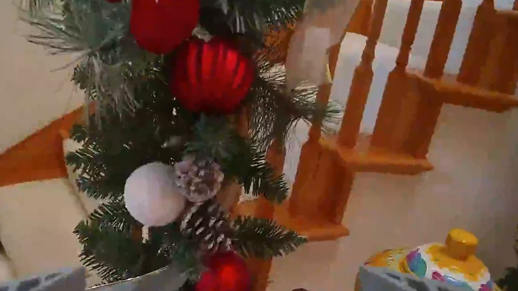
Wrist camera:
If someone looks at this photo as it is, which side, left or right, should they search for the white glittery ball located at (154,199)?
Left
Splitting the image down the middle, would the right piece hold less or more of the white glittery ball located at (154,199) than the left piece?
Less
